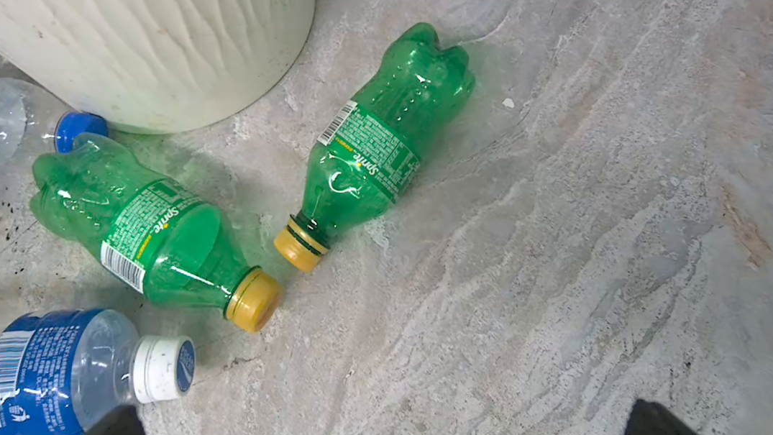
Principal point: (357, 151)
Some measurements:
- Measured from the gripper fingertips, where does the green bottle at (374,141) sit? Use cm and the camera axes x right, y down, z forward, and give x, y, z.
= (-0.3, -5.7, 18.7)
